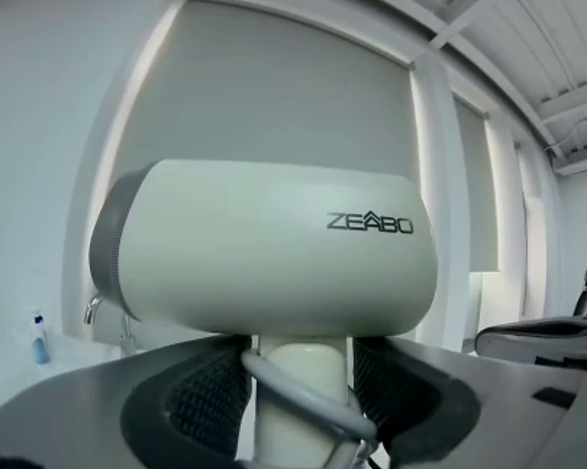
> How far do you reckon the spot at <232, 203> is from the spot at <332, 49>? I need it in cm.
140.3 cm.
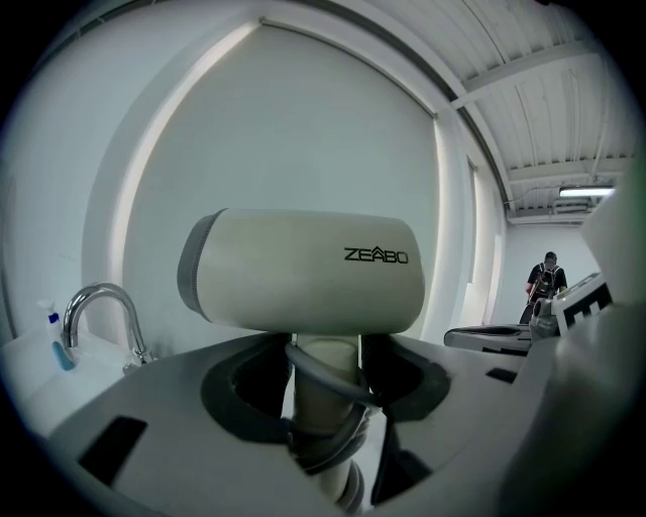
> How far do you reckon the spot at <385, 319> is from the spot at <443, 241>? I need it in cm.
110.0 cm.
